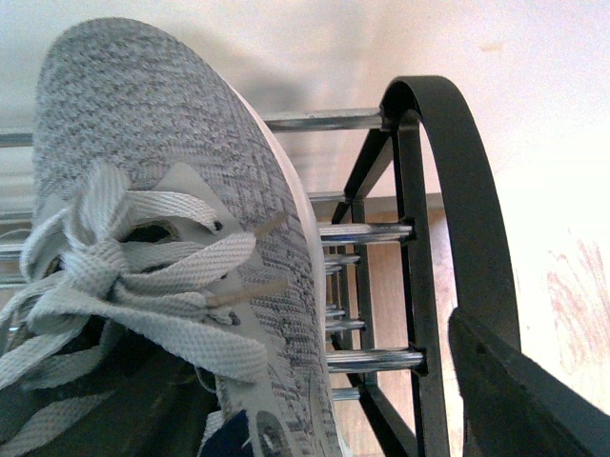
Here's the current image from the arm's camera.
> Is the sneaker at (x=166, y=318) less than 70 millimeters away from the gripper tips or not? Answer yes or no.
Yes
